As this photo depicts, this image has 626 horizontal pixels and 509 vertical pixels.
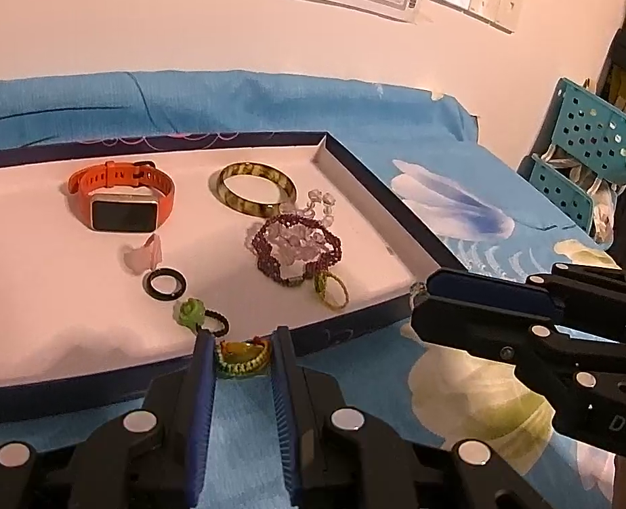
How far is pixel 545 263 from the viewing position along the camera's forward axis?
0.384 metres

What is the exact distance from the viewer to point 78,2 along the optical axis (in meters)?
0.264

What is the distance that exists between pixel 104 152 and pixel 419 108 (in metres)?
0.456

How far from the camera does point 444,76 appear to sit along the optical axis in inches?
23.43

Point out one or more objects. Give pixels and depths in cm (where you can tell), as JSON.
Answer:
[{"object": "black ring", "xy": [164, 284]}, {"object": "purple beaded bracelet", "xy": [295, 249]}, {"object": "bangle", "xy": [256, 192]}, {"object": "orange watch", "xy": [122, 201], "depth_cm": 22.8}]

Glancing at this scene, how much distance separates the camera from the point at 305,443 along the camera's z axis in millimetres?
79

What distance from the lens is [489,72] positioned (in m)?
0.655

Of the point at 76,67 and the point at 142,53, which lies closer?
the point at 76,67

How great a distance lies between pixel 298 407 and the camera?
8.7cm

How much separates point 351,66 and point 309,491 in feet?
1.647

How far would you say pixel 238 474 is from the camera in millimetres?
161

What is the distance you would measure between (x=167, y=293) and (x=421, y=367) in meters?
0.154

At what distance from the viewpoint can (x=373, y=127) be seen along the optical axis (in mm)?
512

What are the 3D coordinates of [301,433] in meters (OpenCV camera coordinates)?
(-0.001, 0.037, 0.081)

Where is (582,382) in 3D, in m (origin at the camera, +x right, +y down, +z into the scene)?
(0.081, 0.038, 0.101)

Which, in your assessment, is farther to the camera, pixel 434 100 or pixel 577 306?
pixel 434 100

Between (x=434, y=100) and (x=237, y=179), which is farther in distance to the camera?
(x=434, y=100)

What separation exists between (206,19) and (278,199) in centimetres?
19.8
